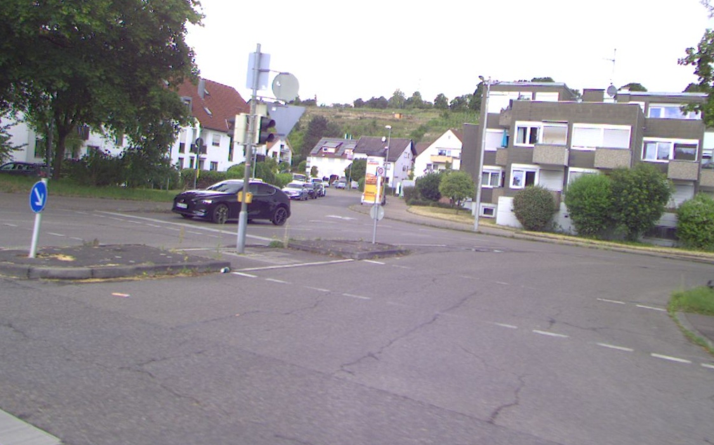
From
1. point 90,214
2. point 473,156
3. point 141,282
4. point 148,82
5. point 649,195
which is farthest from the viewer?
point 473,156

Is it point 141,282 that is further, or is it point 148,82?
point 148,82

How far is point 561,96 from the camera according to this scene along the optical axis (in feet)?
146

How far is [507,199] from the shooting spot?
132 ft

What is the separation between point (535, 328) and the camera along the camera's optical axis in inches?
321

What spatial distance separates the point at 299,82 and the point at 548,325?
7086 mm

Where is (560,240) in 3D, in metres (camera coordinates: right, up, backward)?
(10.45, -0.91, -31.94)

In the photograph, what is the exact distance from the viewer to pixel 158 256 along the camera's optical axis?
32.5ft

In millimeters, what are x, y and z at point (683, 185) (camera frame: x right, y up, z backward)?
(22059, 2447, -41541)

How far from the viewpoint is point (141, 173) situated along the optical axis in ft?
89.9

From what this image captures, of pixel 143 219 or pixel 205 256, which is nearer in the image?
pixel 205 256

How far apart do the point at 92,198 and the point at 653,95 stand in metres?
38.7

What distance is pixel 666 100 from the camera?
145 feet

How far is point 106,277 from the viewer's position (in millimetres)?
8414

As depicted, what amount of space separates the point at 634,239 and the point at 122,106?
27361mm

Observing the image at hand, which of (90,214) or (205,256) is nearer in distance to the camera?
(205,256)

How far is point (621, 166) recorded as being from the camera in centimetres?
3470

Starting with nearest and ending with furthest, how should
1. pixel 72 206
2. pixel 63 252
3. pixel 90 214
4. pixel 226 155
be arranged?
1. pixel 63 252
2. pixel 90 214
3. pixel 72 206
4. pixel 226 155

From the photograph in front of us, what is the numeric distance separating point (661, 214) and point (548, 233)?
20.6 ft

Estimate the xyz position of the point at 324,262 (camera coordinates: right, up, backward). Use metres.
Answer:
(-0.66, -0.78, -12.91)

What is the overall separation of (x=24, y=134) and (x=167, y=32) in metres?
30.8

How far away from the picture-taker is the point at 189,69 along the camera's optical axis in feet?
91.3

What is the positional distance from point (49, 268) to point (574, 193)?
31.8 metres
